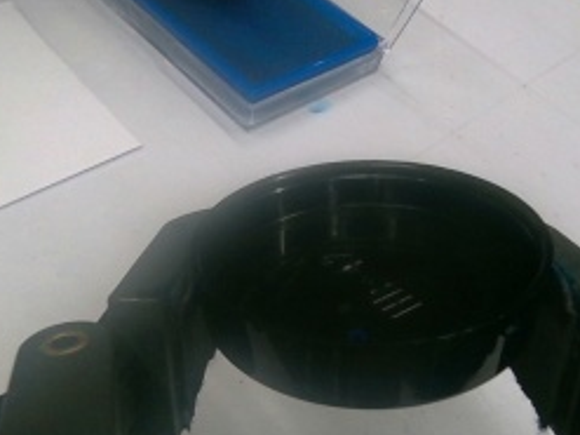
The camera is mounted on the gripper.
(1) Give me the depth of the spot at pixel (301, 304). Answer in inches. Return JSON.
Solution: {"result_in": 4.0}
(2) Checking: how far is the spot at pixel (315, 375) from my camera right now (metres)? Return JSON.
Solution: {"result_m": 0.076}
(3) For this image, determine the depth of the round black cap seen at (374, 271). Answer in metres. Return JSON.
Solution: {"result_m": 0.110}
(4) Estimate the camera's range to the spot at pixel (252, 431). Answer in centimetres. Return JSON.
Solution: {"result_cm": 14.0}
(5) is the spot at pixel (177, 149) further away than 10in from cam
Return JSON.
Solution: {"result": false}
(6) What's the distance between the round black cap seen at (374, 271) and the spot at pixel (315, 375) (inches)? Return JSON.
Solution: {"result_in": 1.6}
